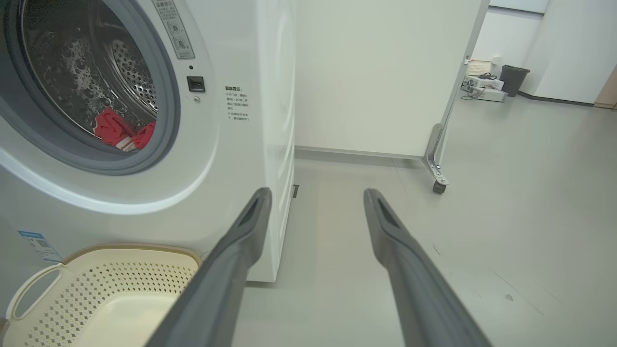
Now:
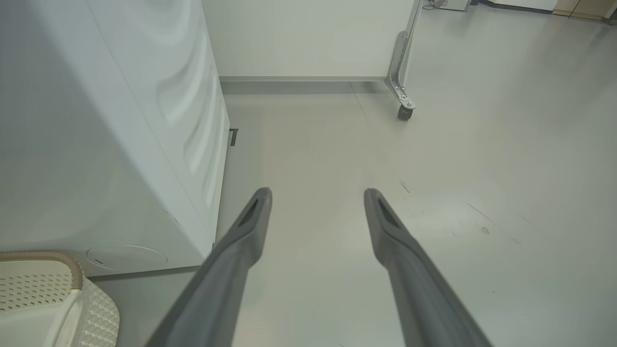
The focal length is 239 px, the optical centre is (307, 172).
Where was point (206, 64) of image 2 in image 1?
[291, 139]
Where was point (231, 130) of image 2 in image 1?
[294, 185]
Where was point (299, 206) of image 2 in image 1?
[344, 252]
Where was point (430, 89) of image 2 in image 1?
[464, 170]
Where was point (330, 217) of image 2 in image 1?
[370, 265]
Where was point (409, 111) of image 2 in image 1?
[443, 186]
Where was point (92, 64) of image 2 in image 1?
[268, 146]
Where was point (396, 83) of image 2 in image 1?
[432, 162]
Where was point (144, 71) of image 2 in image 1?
[276, 147]
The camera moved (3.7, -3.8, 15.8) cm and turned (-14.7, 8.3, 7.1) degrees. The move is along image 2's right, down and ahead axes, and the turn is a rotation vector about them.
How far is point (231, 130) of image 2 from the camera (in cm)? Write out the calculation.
Match in image 1: (294, 185)
Lens distortion: small
With the camera's turn undone = (294, 185) rotated by (14.7, -8.3, -7.1) degrees = (256, 127)
Parallax in x = 256 - 231 = 25 px
Pixels from centre = 256 - 307 = -51 px
Depth = (focal length * move right - pixels from centre * move ahead) / parallax = (239 * 3.7 - (-51) * 15.8) / 25 = (884.3 - (-805.8)) / 25 = 1690.1 / 25 = 67.6 cm
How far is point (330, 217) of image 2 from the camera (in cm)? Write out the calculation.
Match in image 1: (370, 265)
Lens distortion: small
With the camera's turn undone = (370, 265) rotated by (14.7, -8.3, -7.1) degrees = (338, 192)
Parallax in y = 192 - 217 = -25 px
Pixels from centre = 192 - 172 = 20 px
Depth = (focal length * move down - pixels from centre * move ahead) / parallax = (239 * (-3.8) - 20 * 15.8) / (-25) = (-908.2 - 316) / (-25) = -1224.2 / (-25) = 49.0 cm
